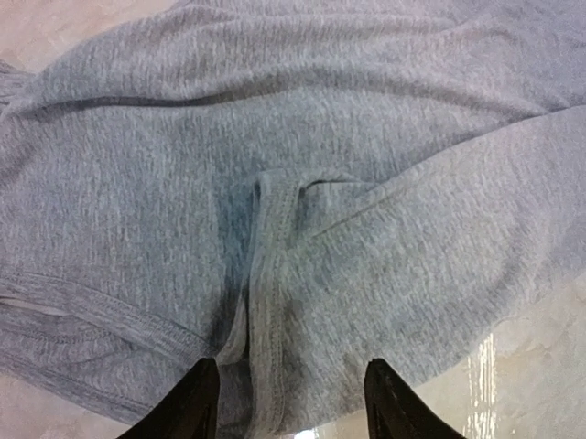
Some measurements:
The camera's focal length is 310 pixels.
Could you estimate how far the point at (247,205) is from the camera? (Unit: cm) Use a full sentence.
The distance from the camera to the point at (247,205) comes out to 13.0 cm.
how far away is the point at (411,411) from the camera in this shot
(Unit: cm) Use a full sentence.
The point at (411,411) lies at roughly 6.1 cm from the camera.
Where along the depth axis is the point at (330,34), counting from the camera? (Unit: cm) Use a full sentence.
The point at (330,34) appears at a camera distance of 14.8 cm.
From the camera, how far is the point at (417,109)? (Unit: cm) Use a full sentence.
The distance between the lens and the point at (417,109) is 14.7 cm.
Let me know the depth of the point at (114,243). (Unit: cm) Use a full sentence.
The estimated depth of the point at (114,243) from the camera is 12.6 cm.
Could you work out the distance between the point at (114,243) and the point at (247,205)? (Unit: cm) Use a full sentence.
The straight-line distance between the point at (114,243) and the point at (247,205) is 6.4 cm.
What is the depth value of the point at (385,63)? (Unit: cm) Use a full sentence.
The point at (385,63) is at a depth of 15.2 cm.
